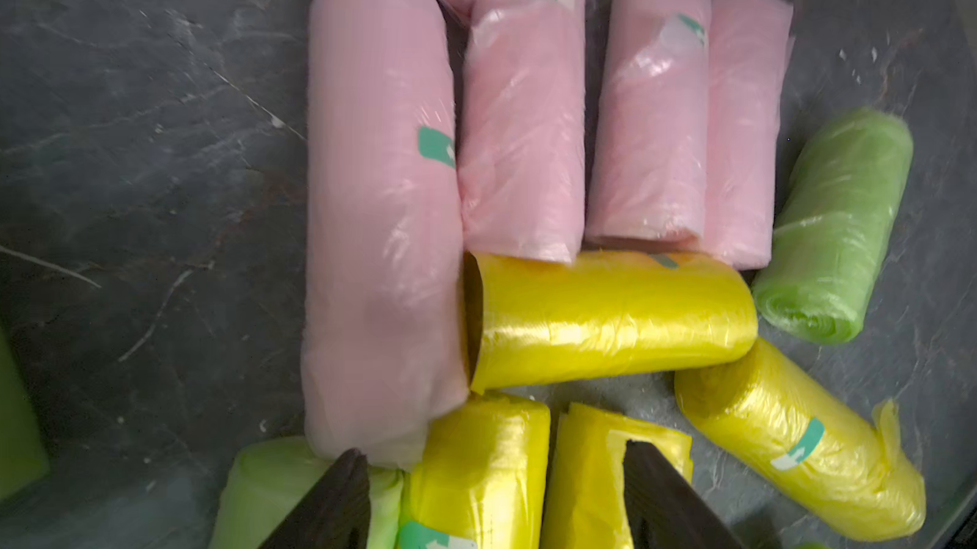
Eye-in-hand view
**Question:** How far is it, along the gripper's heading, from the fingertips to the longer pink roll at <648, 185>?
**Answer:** 101 mm

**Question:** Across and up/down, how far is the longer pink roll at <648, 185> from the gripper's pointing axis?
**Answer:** right 63 mm / up 30 mm

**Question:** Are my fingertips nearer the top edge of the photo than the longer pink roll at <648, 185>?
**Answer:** no

